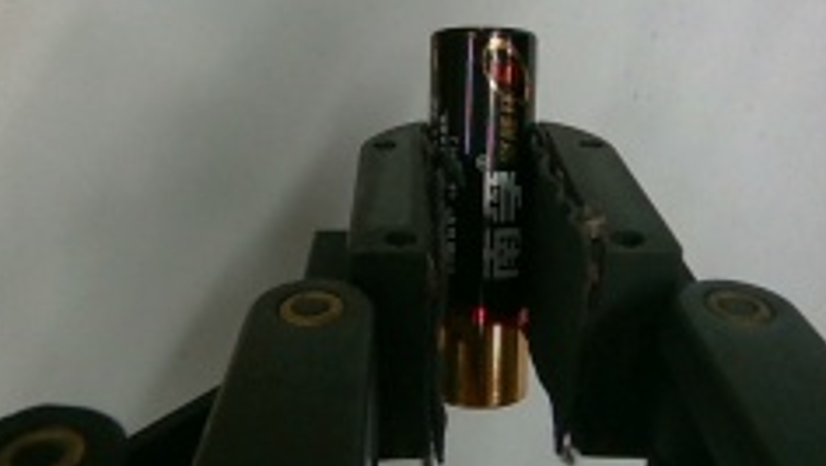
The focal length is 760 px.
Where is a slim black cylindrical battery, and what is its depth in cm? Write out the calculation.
Location: (477, 54)
Opposite edges: (483, 29), (483, 404)
Apparent span = 404 - 29 = 375 px
Actual span ~ 4.5 cm
Distance = focal length * actual span / apparent span = 760 * 4.5 / 375 = 9.1 cm
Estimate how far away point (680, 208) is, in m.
0.156
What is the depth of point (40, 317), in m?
0.164
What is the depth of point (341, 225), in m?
0.161
